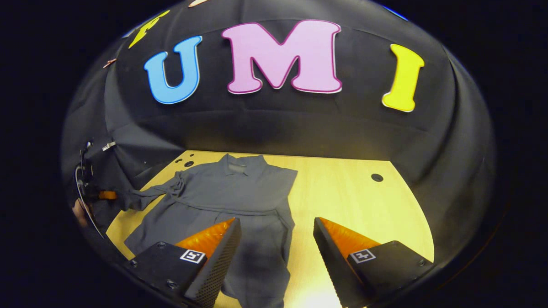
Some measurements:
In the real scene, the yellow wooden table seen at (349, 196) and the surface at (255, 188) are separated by thirty-two centimetres, point to point.
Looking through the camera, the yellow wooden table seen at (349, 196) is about forty-two centimetres away.
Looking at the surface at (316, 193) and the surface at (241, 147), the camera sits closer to the surface at (316, 193).
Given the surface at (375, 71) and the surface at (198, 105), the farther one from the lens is the surface at (198, 105).
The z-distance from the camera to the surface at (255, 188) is forty-nine centimetres.
